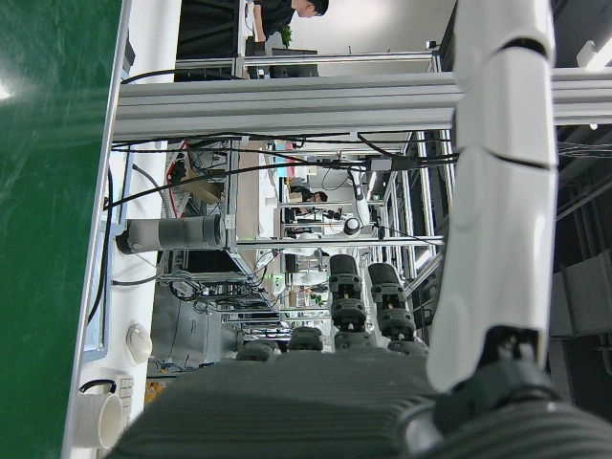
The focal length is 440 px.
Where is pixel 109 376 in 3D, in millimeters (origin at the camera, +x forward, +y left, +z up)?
(871, 389, -282)

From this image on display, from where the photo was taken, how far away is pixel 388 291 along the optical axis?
23.2 centimetres

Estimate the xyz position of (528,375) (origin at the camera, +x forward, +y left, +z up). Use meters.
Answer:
(0.075, -0.037, -0.024)

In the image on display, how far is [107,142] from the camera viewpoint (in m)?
0.348

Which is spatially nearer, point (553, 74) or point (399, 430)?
point (399, 430)

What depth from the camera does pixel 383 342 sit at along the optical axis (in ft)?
0.718

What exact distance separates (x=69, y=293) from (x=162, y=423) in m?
0.240

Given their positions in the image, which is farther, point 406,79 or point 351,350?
point 406,79

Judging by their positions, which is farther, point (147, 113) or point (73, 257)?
point (147, 113)

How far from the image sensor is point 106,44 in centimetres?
34.6

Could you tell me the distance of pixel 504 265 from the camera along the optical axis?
7.7 centimetres

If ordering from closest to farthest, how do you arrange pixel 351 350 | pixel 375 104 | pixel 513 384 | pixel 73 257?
pixel 513 384 < pixel 351 350 < pixel 73 257 < pixel 375 104

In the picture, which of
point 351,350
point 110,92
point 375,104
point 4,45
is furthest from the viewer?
point 375,104

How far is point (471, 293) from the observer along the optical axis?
0.263 feet

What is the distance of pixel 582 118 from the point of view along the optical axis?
1.660 feet

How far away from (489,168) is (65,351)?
0.290 m

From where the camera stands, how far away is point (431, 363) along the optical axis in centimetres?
9.0

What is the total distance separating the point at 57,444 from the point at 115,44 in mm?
299

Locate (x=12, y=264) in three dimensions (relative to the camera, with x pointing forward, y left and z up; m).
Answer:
(0.237, 0.158, -0.017)

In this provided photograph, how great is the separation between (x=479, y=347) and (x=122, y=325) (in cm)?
98.1

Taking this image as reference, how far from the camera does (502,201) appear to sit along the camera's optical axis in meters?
0.078

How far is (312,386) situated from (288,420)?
12 mm

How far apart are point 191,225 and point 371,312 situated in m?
0.759
